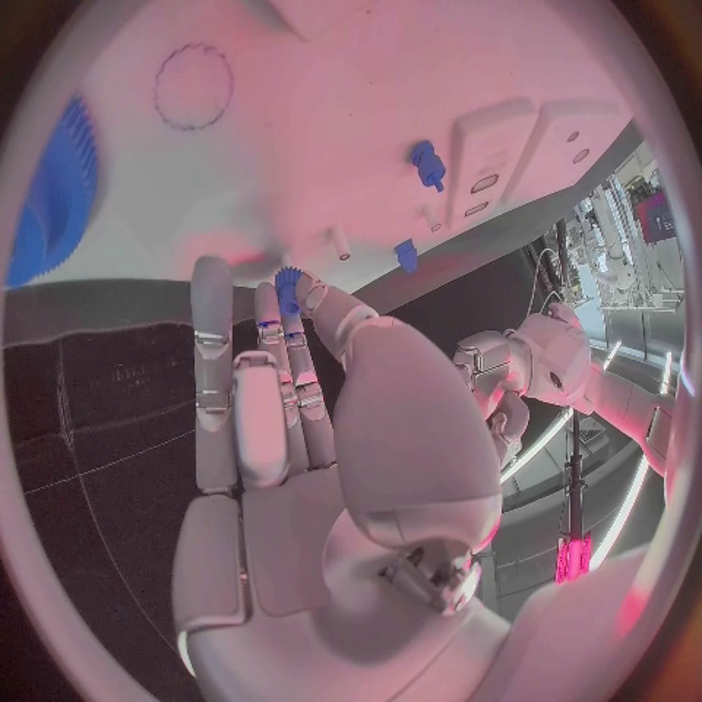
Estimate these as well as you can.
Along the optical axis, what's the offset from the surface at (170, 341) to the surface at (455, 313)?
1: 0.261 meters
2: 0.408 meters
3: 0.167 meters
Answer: 3
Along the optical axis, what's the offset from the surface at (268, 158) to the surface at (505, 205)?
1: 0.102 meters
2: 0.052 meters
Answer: 1
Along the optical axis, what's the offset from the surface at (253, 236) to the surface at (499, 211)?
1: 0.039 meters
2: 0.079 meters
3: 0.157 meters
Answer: 2
